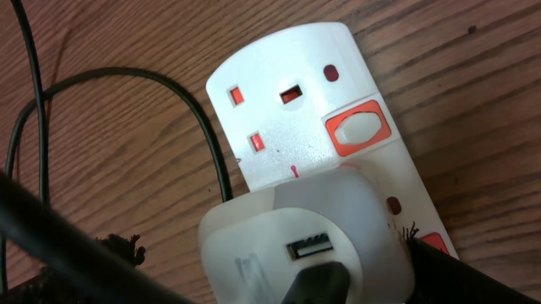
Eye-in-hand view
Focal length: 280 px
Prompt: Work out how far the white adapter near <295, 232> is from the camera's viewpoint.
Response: 7.9 cm

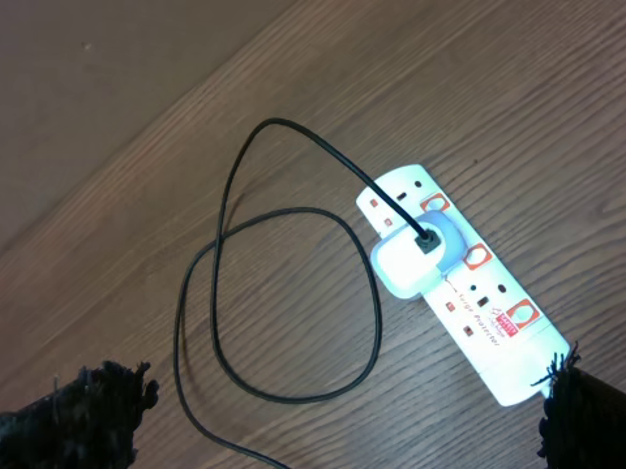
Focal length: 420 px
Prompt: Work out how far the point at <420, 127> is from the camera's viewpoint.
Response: 38.7 cm

